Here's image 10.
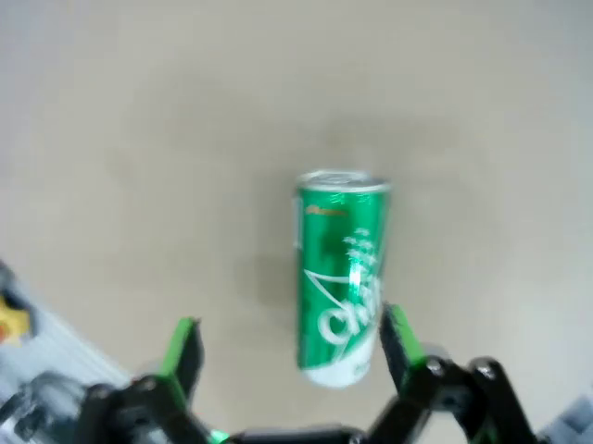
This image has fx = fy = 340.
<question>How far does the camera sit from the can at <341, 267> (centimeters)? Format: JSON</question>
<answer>{"estimate_cm": 17.2}</answer>
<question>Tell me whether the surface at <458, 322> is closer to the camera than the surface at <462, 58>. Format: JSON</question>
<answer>{"estimate": false}</answer>
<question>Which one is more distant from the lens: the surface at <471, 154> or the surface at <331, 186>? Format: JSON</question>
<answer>{"estimate": "surface at <471, 154>"}</answer>
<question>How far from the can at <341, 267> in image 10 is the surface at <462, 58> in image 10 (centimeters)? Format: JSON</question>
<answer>{"estimate_cm": 15.1}</answer>
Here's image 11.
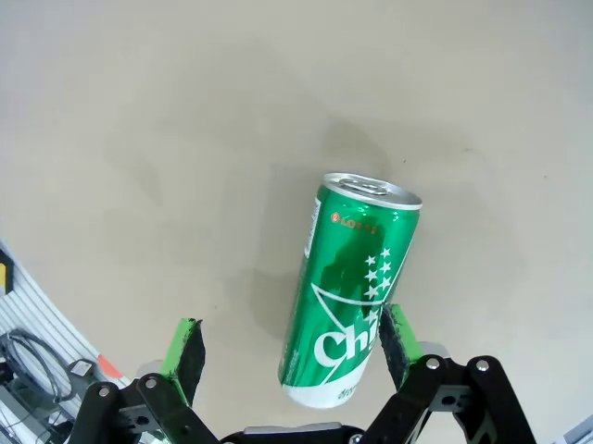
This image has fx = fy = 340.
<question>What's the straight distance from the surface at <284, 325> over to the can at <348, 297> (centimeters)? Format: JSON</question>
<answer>{"estimate_cm": 8.1}</answer>
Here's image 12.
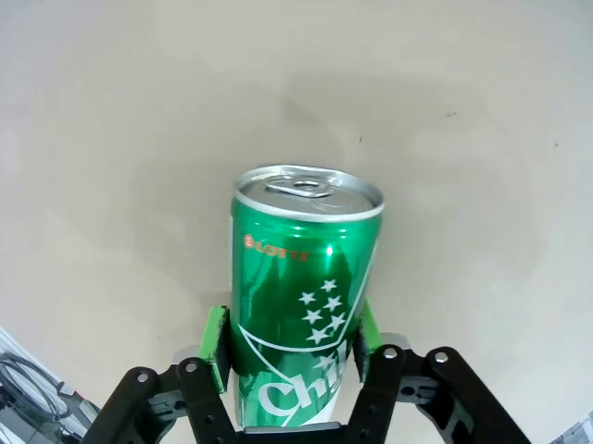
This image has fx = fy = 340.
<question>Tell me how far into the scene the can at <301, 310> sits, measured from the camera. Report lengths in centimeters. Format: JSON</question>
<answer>{"estimate_cm": 9.7}</answer>
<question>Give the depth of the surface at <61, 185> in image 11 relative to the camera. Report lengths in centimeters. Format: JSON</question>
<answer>{"estimate_cm": 20.3}</answer>
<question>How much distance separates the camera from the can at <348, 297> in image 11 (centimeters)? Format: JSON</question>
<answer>{"estimate_cm": 14.9}</answer>
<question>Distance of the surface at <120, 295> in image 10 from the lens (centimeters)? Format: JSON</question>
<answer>{"estimate_cm": 24.8}</answer>
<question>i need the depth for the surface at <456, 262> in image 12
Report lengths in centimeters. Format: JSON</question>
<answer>{"estimate_cm": 14.4}</answer>
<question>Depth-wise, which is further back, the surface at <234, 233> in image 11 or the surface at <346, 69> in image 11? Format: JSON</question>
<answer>{"estimate": "surface at <234, 233> in image 11"}</answer>
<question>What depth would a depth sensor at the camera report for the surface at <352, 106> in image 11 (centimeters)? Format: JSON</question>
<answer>{"estimate_cm": 16.7}</answer>
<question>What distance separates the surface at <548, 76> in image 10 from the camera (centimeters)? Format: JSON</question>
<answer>{"estimate_cm": 16.6}</answer>
